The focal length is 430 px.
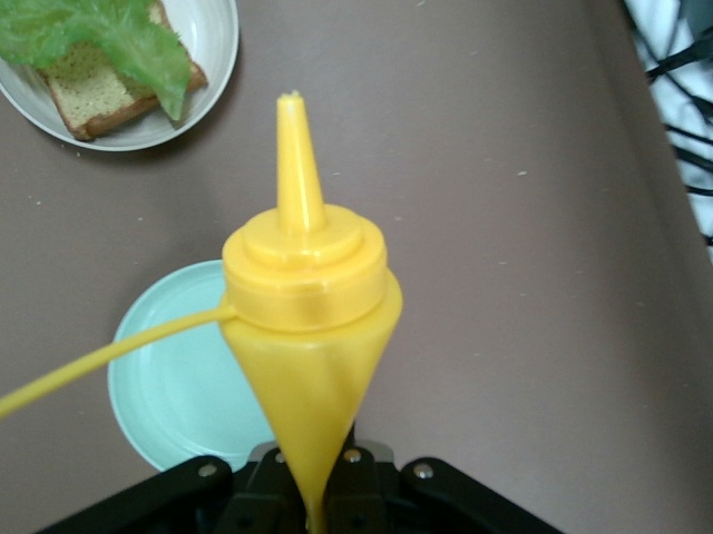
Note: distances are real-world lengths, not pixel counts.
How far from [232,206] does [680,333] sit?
45.3 cm

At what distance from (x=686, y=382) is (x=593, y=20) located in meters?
0.37

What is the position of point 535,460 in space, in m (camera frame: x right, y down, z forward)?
(0.173, 0.188, 0.419)

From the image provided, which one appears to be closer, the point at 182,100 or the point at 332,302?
the point at 332,302

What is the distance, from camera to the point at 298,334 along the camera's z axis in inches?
3.52

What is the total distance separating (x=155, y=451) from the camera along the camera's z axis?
365 mm

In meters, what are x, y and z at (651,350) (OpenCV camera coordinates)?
(0.291, 0.082, 0.425)

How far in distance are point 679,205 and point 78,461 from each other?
0.61 meters

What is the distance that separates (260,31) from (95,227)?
0.737 feet

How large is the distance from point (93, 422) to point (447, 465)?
1.258 feet

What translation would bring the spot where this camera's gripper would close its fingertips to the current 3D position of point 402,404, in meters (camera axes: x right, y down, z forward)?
(0.052, 0.068, 0.241)

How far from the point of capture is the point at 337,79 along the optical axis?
15.20 inches

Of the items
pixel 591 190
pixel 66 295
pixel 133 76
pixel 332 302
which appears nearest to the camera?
pixel 332 302

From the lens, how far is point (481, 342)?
409mm

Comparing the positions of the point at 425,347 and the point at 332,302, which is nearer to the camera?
the point at 332,302

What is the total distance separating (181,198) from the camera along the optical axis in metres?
0.38

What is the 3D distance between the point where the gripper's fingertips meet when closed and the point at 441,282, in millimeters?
259

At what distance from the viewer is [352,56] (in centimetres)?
38.6

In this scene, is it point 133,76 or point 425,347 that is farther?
point 425,347

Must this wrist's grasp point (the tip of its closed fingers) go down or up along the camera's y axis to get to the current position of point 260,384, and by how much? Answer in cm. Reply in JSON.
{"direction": "up", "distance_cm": 3.4}

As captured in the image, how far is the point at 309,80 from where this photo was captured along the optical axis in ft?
1.26

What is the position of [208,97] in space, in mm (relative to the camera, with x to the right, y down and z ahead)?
(-124, -142, 354)

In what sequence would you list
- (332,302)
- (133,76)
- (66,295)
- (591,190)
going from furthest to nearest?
1. (591,190)
2. (66,295)
3. (133,76)
4. (332,302)

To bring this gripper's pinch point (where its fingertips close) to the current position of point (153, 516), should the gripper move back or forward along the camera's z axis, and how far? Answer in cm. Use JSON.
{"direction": "back", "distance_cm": 7.1}

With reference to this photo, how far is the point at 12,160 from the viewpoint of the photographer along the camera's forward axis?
0.36 meters

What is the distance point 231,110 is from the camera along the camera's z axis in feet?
1.24

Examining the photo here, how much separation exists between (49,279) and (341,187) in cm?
26.7
